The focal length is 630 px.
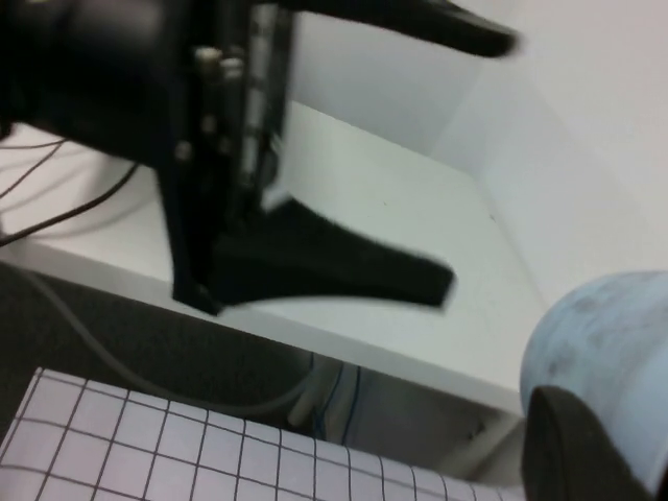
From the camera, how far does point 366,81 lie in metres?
1.022

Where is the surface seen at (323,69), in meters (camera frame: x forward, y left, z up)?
(1.005, 0.004, 0.300)

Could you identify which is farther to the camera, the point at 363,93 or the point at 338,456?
the point at 363,93

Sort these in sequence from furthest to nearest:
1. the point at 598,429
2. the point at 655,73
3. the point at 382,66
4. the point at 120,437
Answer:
the point at 382,66
the point at 655,73
the point at 120,437
the point at 598,429

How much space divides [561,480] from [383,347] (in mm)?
518

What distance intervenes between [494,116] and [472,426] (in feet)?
1.563

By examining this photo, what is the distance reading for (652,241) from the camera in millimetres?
679

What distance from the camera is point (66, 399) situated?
0.516 m

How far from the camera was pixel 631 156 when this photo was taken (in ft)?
2.380

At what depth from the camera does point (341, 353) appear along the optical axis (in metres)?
0.598

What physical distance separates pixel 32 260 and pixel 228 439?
222 mm

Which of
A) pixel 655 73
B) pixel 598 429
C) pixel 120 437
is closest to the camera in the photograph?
pixel 598 429

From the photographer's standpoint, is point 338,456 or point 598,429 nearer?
point 598,429

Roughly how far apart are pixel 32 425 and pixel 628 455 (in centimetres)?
48.6

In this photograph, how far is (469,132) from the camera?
104.1 centimetres

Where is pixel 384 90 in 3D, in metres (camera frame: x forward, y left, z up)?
(1.033, -0.096, 0.274)

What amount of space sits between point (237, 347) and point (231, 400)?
0.111 m

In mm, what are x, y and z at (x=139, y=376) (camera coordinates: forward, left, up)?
(1124, 330, -210)

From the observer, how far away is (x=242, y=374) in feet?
4.161

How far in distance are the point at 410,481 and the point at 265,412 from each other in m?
0.682

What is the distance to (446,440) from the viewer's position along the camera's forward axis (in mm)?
862

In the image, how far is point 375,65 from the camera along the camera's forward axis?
3.300 feet

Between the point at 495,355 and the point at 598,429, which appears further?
the point at 495,355
